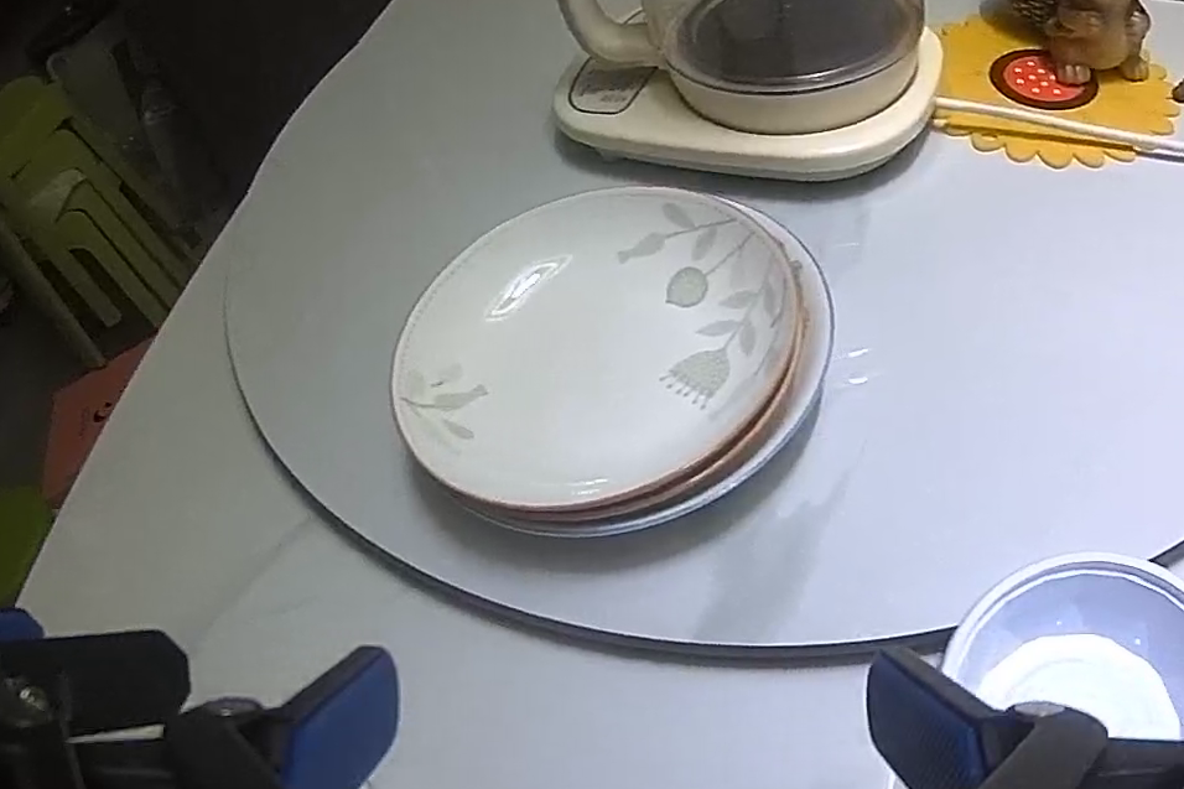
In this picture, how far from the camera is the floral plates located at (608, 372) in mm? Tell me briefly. I'd say 423 mm.
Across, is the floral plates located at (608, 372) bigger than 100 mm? yes
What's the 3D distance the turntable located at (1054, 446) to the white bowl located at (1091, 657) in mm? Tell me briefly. It comes to 94 mm.
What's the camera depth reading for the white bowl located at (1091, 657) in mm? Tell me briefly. Roughly 334 mm.
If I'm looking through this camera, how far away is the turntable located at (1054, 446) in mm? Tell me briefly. I'd say 374 mm.
